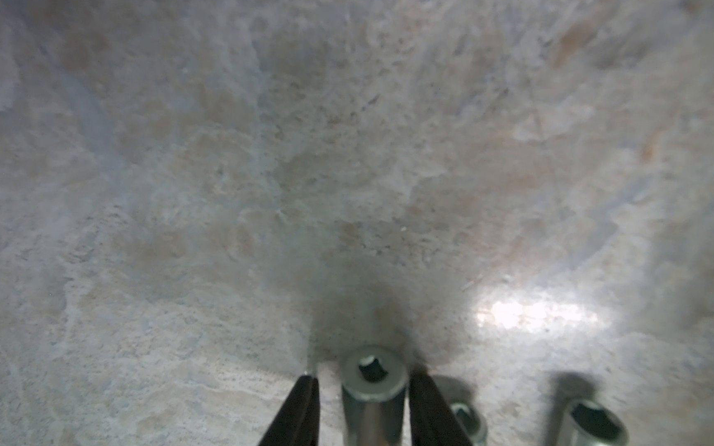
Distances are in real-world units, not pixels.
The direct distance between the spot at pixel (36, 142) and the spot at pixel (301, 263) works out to 0.086 meters.
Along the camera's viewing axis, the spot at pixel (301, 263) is 0.085 meters out.
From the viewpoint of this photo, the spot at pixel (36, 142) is 0.086 meters away.
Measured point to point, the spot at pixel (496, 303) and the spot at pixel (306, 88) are 0.076 meters apart.
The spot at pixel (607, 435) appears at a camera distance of 0.074 meters.
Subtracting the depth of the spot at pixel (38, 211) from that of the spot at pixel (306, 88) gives -0.023 meters.
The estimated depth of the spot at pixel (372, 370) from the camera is 0.083 meters.
